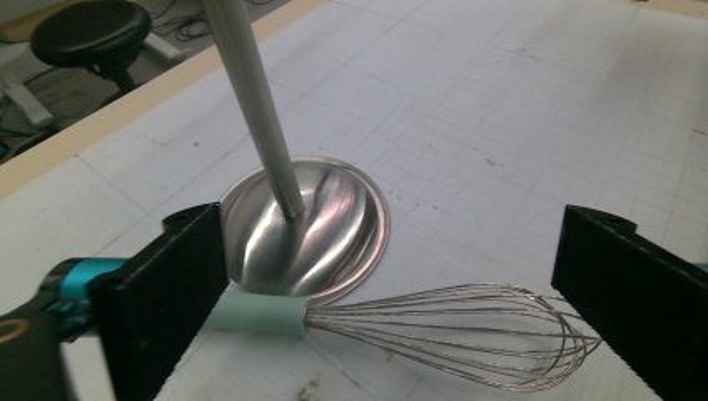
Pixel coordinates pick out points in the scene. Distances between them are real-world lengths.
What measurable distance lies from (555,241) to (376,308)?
14.4cm

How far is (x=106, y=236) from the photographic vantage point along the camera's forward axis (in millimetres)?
293

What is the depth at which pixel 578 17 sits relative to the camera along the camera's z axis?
0.486m

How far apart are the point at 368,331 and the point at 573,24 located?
1.600 feet

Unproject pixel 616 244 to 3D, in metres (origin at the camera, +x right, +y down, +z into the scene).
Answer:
(0.054, 0.009, 0.075)

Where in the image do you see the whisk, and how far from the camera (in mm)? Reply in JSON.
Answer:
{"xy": [434, 329], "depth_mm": 235}

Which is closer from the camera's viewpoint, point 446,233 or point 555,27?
point 446,233

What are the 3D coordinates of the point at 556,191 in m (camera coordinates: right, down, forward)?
(0.169, -0.008, 0.300)

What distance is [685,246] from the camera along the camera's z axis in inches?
10.34

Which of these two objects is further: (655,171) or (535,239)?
(655,171)

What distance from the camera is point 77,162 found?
351mm

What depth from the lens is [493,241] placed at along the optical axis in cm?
27.3

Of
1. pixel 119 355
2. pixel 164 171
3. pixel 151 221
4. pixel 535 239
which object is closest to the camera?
pixel 119 355

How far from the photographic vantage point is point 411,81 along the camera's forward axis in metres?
0.410

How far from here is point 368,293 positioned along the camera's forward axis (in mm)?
253

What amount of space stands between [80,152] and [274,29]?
11.38 inches

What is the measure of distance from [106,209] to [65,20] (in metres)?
1.093

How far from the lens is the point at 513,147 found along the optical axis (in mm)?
335
